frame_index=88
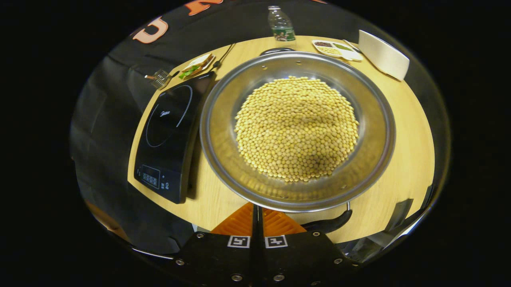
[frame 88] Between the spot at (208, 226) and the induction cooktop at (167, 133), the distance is 23cm.
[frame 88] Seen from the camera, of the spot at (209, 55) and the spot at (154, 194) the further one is the spot at (209, 55).
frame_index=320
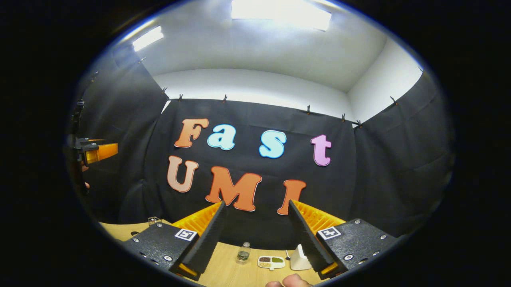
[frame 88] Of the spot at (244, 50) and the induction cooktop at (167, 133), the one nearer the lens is the induction cooktop at (167, 133).
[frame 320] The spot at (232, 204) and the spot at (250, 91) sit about 137cm from each other.
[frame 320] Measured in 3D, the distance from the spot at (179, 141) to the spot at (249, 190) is 55cm.
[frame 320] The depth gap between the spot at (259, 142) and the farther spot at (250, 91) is 69cm.
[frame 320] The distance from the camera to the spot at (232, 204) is 60cm.
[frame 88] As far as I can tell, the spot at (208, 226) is 19cm from the camera.
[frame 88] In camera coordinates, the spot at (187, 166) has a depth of 19cm.
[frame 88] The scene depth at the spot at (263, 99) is 21cm.
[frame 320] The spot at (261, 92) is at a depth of 142cm.
